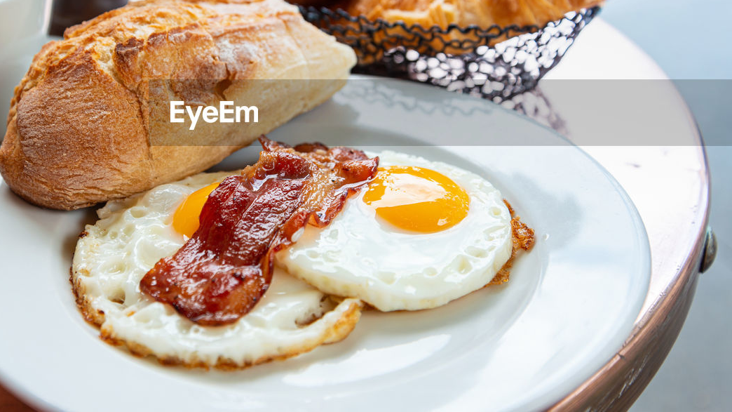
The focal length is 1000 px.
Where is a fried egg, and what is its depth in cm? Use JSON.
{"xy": [158, 321], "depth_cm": 34.2}
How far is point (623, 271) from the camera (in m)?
0.35
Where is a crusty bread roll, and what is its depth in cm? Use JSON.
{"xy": [137, 82], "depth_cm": 40.0}
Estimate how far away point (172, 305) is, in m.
0.35
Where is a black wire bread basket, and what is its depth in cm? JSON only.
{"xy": [456, 50], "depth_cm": 47.6}
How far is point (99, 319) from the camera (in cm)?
34.6
